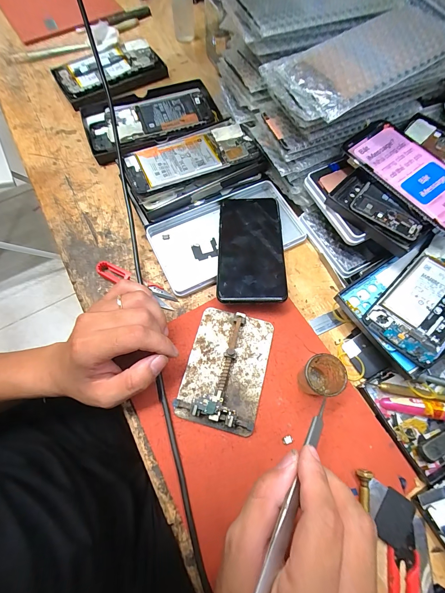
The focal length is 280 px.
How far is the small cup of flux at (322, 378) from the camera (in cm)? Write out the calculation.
Endpoints: (297, 377), (347, 377)
Actual span ≈ 4.9 cm
Span in the image = 347 - 297 = 50 px
Distance = focal length × actual span / span in the image = 280 × 4.9 / 50 = 27.4 cm
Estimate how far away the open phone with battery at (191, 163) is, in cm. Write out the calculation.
Endpoints: (127, 178), (249, 138)
Actual span ≈ 16.7 cm
Span in the image = √((249 - 127)² + (178 - 138)²) = 128 px
Distance = focal length × actual span / span in the image = 280 × 16.7 / 128 = 36.5 cm
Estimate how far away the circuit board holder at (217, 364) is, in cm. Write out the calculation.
Endpoints: (242, 313), (209, 426)
Actual span ≈ 12.2 cm
Span in the image = √((242 - 209)² + (426 - 313)²) = 118 px
Distance = focal length × actual span / span in the image = 280 × 12.2 / 118 = 28.9 cm
